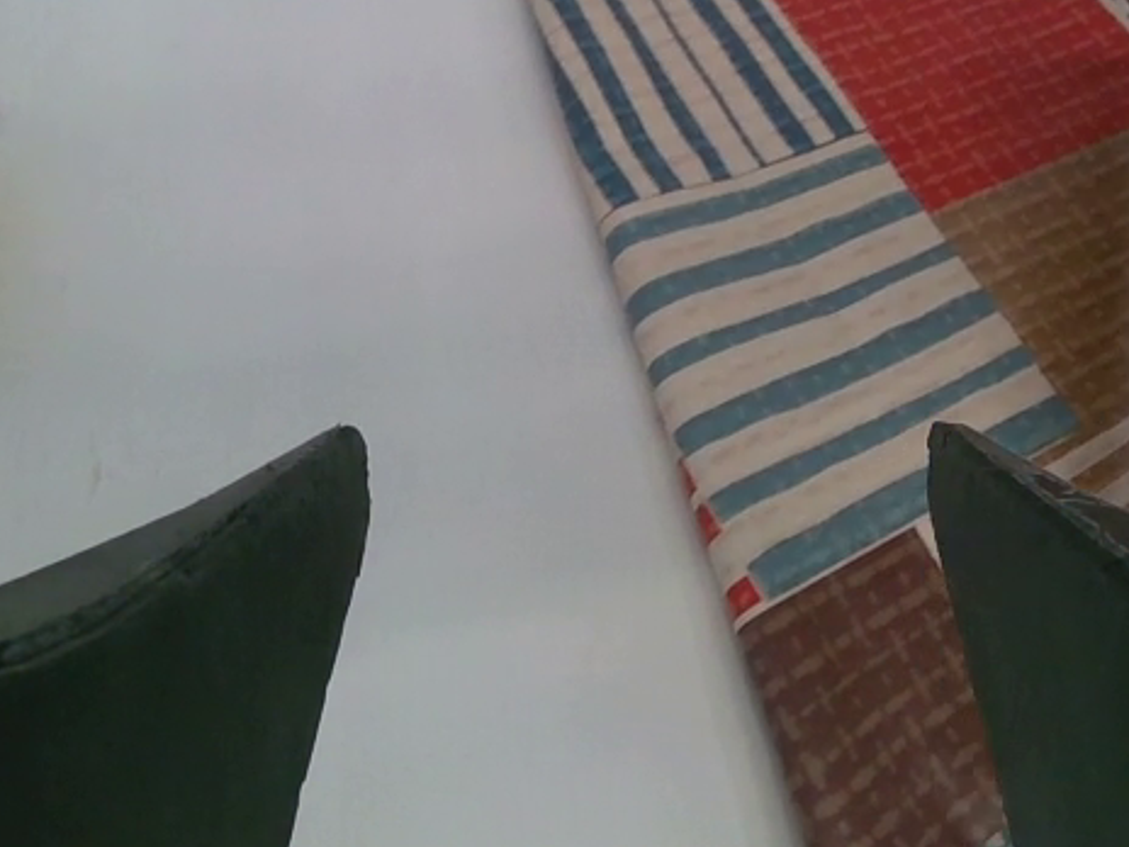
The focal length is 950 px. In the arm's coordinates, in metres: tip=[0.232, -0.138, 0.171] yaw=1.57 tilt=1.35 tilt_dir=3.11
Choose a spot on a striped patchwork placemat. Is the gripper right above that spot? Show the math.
Striped patchwork placemat: at (913, 164)
Going straight down, the gripper lands at: (571, 633)
Gap right in the image: about 0.136 m
Gap up in the image: about 0.193 m
Image right, in the arm's axes = (cos(yaw), sin(yaw)) = (cos(1.57), sin(1.57)) = (0.001, 1.000)
Image up, in the arm's axes = (-sin(yaw), cos(yaw)) = (-1.000, 0.001)
Move = gap right * image right + gap up * image up = 0.136 * (0.001, 1.000) + 0.193 * (-1.000, 0.001) = (-0.193, 0.136) m
New position = tip + move = (0.232, -0.138) + (-0.193, 0.136) = (0.039, -0.002) m
Length of the move = sqrt((-0.193)^2 + 0.136^2) = 0.236 m
Lined up (within 0.02 m)? 0.236 >= 0.02, so no
